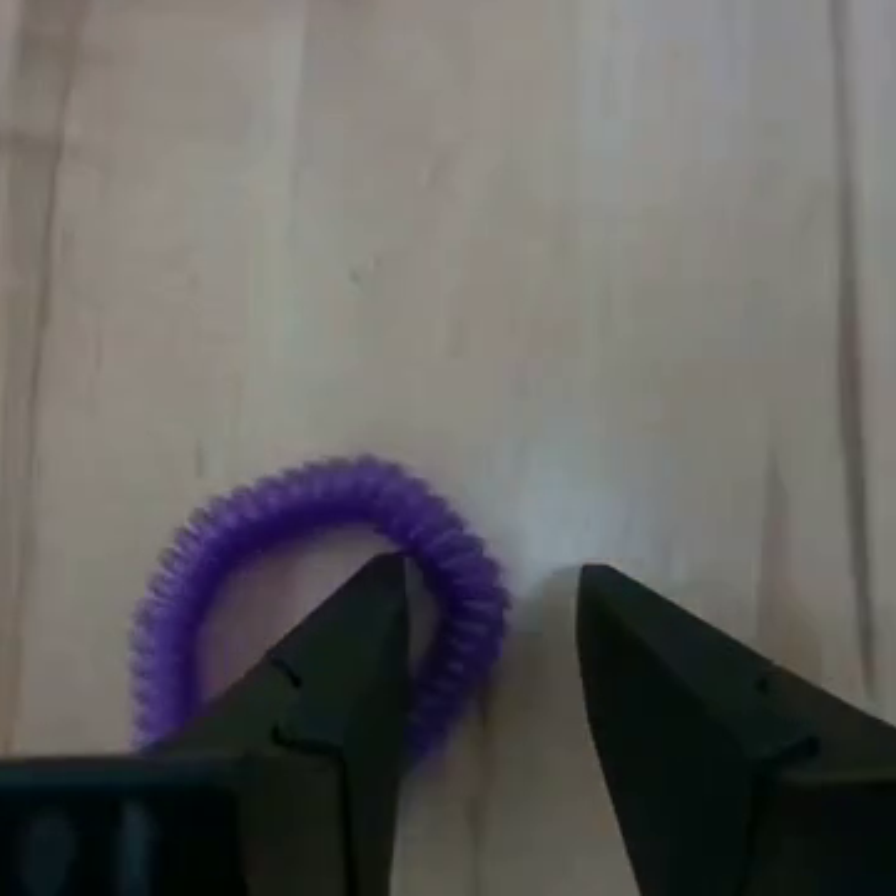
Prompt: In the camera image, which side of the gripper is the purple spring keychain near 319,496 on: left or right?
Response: Left.

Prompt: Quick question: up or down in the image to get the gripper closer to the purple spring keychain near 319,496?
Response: Up.

